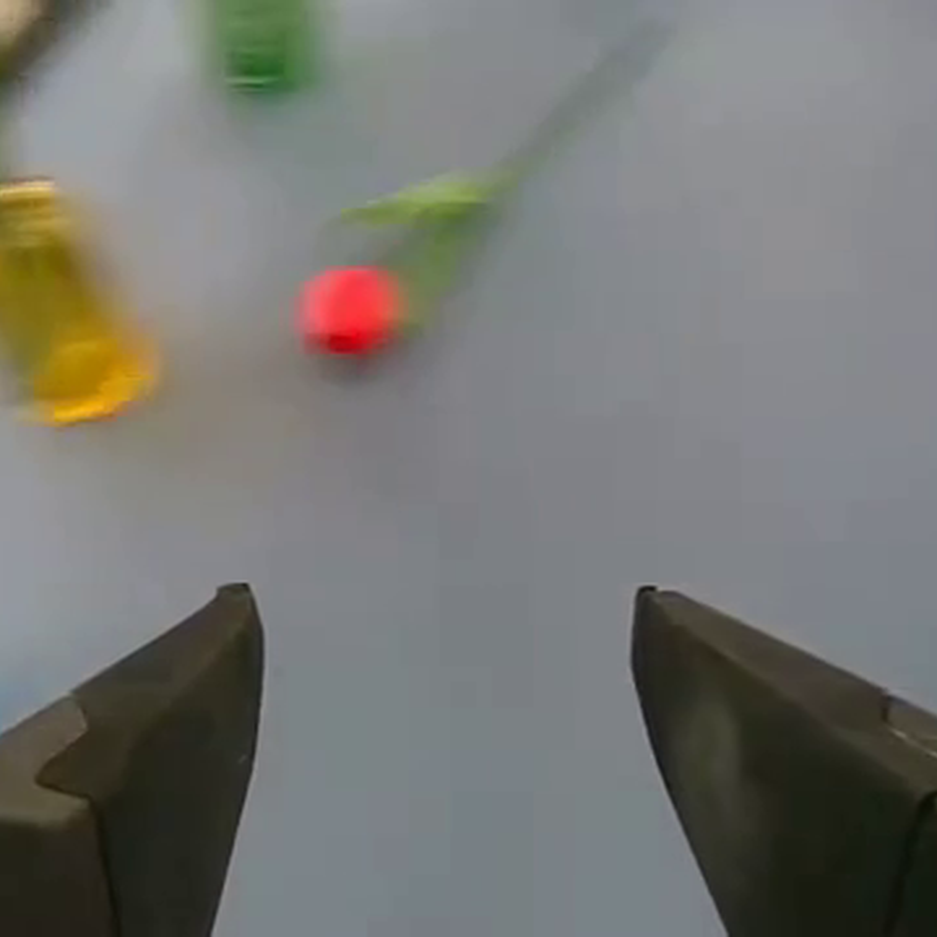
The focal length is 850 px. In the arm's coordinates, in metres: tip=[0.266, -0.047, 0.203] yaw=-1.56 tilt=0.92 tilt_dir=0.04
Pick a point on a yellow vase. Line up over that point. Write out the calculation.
Yellow vase: at (6, 258)
Where the gripper would land: (433, 867)
Offset right in the picture ≈ -0.159 m
Offset up in the picture ≈ 0.205 m
Picture right, in the arm's axes = (cos(yaw), sin(yaw)) = (cos(-1.56), sin(-1.56)) = (0.011, -1.000)
Picture up, in the arm's axes = (-sin(yaw), cos(yaw)) = (1.000, 0.011)
Move = offset right × picture right + offset up × picture up = -0.159 × (0.011, -1.000) + 0.205 × (1.000, 0.011) = (0.203, 0.161) m
Target = tip + move = (0.266, -0.047) + (0.203, 0.161) = (0.469, 0.114) m
Distance to move = √(0.203² + 0.161²) = 0.259 m
Lined up before the move (within 0.02 m)? 0.259 ≥ 0.02, so no
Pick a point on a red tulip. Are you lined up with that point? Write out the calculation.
Red tulip: at (352, 295)
Where the gripper would land: (433, 867)
Offset right in the picture ≈ -0.028 m
Offset up in the picture ≈ 0.233 m
Picture right, in the arm's axes = (cos(yaw), sin(yaw)) = (cos(-1.56), sin(-1.56)) = (0.011, -1.000)
Picture up, in the arm's axes = (-sin(yaw), cos(yaw)) = (1.000, 0.011)
Move = offset right × picture right + offset up × picture up = -0.028 × (0.011, -1.000) + 0.233 × (1.000, 0.011) = (0.233, 0.031) m
Target = tip + move = (0.266, -0.047) + (0.233, 0.031) = (0.499, -0.016) m
Distance to move = √(0.233² + 0.031²) = 0.235 m
Lined up (within 0.02 m)? 0.235 ≥ 0.02, so no
